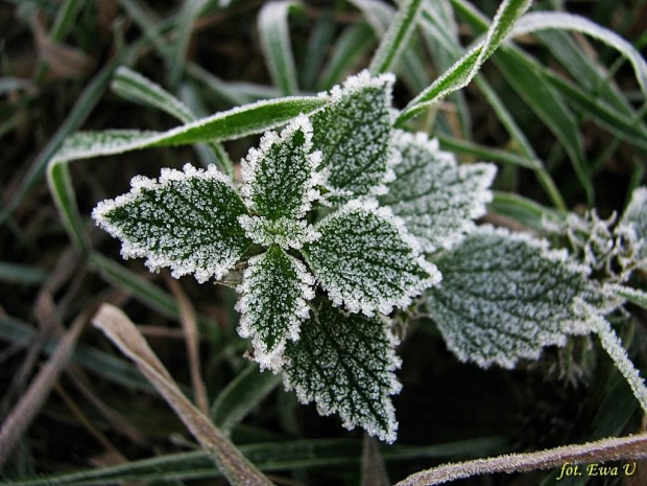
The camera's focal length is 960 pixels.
I want to know how far the green grass blade near [190, 131] is from the camera.
A. 0.02 m
B. 0.05 m
C. 0.09 m
D. 0.19 m
D
